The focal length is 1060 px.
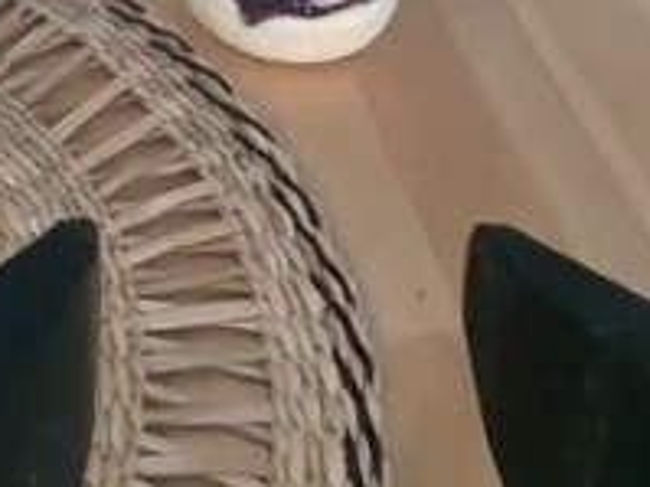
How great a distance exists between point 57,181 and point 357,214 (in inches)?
3.79

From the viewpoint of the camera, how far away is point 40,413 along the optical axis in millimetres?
79

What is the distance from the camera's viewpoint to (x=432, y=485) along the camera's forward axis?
0.299m

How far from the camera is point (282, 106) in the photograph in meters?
0.366

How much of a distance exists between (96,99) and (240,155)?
0.165 feet

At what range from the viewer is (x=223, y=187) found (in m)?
0.332

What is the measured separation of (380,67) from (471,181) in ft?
0.185

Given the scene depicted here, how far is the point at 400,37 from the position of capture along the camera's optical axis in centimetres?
40.3

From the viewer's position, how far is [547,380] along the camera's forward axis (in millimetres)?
91

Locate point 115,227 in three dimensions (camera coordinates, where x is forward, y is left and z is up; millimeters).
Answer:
(313, 62, 5)

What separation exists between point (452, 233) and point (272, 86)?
3.14 inches

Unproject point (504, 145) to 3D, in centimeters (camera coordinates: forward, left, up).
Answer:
(38.2, -6.2, 3.5)

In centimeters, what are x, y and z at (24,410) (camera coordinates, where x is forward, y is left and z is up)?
(7.4, 2.1, -1.2)

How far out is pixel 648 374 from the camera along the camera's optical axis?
0.078m

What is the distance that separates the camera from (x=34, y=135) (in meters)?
0.324

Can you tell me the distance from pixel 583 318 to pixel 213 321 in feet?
0.735

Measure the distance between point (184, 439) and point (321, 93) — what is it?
0.470ft

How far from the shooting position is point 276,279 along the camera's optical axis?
0.318 m
